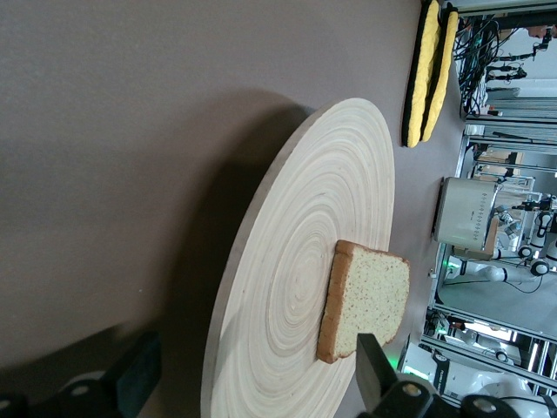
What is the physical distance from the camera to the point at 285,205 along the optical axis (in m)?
0.215

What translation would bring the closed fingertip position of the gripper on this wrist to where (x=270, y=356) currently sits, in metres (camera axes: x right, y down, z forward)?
(0.002, 0.046, 0.089)

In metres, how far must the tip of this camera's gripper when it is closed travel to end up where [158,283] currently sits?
0.057

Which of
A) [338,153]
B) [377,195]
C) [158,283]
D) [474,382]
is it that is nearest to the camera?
[158,283]

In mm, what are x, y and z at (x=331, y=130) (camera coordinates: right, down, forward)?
(33, -55, 225)

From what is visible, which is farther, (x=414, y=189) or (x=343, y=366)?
(x=414, y=189)

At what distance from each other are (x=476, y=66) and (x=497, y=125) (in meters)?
0.470

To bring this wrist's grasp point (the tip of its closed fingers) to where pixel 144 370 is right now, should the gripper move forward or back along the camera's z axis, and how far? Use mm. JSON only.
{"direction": "back", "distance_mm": 31}

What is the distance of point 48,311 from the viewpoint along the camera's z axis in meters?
0.121

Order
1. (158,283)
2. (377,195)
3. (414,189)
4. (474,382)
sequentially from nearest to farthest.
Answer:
(158,283), (377,195), (414,189), (474,382)

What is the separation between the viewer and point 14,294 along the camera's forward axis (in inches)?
4.37

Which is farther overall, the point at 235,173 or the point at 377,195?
the point at 377,195

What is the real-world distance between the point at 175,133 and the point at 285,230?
4.16 inches

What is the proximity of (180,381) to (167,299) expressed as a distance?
5.7 centimetres

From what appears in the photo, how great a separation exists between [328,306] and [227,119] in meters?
0.217

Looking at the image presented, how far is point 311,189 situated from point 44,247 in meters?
0.174

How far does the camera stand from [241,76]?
0.188 metres

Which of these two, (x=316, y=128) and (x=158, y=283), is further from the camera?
(x=316, y=128)

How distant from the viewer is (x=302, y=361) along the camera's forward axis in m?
0.307

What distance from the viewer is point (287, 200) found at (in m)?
0.216

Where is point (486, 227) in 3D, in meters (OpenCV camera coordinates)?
(0.700, 0.051, 1.144)

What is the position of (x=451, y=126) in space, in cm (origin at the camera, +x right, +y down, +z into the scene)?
(60.8, -30.7, 119.8)

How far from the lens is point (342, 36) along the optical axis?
0.292 m

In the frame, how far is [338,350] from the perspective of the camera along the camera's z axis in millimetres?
324

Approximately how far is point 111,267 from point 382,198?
291mm

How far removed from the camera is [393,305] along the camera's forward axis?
1.281 ft

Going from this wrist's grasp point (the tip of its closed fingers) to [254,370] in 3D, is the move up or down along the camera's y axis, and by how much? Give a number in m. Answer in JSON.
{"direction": "down", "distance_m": 0.046}
